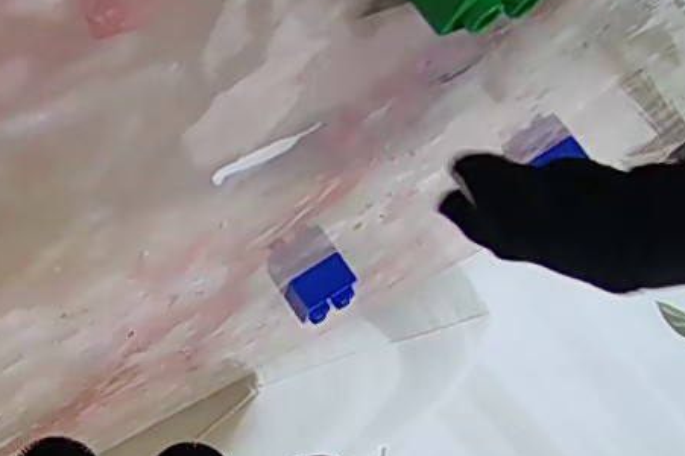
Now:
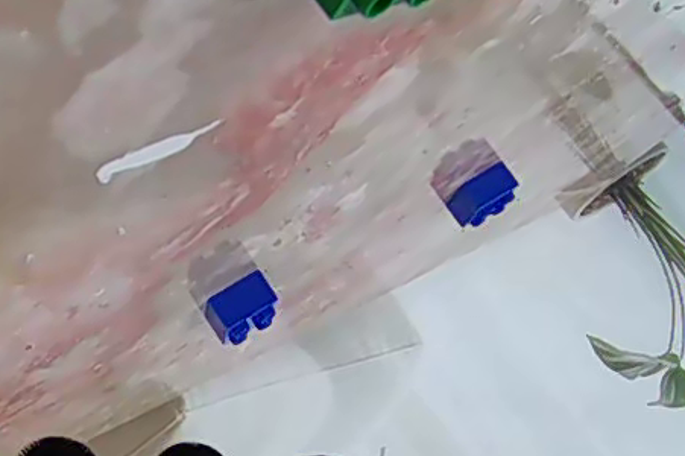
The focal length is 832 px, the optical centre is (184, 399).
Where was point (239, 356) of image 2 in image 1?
[311, 333]
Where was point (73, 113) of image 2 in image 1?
[202, 128]
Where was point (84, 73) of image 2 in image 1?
[216, 94]
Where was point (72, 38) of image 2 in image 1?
[211, 66]
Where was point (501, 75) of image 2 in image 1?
[579, 57]
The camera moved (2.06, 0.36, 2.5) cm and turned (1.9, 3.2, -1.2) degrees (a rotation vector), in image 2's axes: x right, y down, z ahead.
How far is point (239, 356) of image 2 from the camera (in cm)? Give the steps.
Same point in image 1: (311, 333)
Lens distortion: small
With the camera's turn undone = (311, 333) rotated by (-1.9, -3.2, 1.2) degrees = (265, 363)
Shift in x = 265 - 239 = 26 px
Pixels from centre = 265 - 184 = 81 px
Depth = (focal length · move right - pixels from centre · move ahead) / shift = (832 · 2.06 - 81 · 2.5) / 26 = (1713.92 - 202.5) / 26 = 1511.42 / 26 = 58.1 cm
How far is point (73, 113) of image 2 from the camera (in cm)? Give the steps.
Same point in image 1: (202, 128)
Lens distortion: small
With the camera's turn undone = (202, 128) rotated by (-1.9, -3.2, 1.2) degrees = (161, 158)
Shift in x = 161 - 73 = 88 px
Pixels from centre = 161 - 184 = -23 px
Depth = (focal length · move right - pixels from centre · move ahead) / shift = (832 · 2.06 - (-23) · 2.5) / 88 = (1713.92 - (-57.5)) / 88 = 1771.42 / 88 = 20.1 cm
